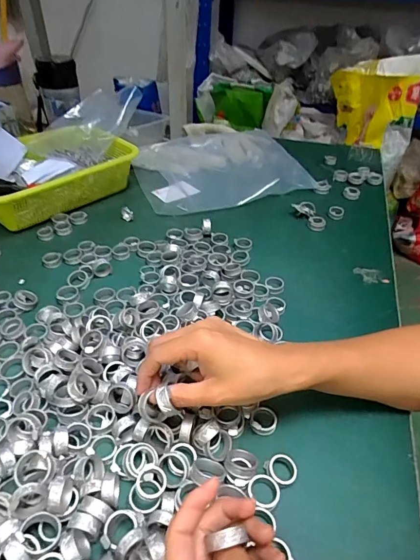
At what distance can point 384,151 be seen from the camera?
1.553 metres

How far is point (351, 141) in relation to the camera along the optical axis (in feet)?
5.616

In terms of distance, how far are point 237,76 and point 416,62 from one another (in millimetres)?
884

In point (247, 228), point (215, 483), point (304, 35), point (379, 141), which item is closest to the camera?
point (215, 483)

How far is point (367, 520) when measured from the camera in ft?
0.958

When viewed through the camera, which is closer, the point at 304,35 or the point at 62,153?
the point at 62,153

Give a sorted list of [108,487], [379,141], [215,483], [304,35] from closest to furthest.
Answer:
[215,483] → [108,487] → [379,141] → [304,35]

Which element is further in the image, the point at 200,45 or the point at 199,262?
the point at 200,45

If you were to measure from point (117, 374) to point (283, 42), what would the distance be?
202.4cm

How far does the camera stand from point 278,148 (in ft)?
2.574

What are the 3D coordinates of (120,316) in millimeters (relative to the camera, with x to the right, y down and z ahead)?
(-98, 40, 423)

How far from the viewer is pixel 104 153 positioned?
0.693 meters

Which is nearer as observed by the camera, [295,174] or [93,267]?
[93,267]

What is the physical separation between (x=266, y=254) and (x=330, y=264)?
0.289 ft

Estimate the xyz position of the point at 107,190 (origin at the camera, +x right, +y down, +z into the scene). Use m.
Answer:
(-0.183, -0.159, 0.686)

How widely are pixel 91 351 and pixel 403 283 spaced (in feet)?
5.337

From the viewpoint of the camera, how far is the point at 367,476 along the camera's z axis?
31.6 cm

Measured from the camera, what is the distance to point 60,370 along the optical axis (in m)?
0.371

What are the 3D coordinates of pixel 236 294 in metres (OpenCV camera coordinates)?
(0.032, 0.018, 0.468)

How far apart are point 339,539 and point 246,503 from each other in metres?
0.096

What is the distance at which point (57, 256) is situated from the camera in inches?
20.83

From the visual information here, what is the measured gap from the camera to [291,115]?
5.202 ft

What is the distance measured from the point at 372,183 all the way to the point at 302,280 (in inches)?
13.13
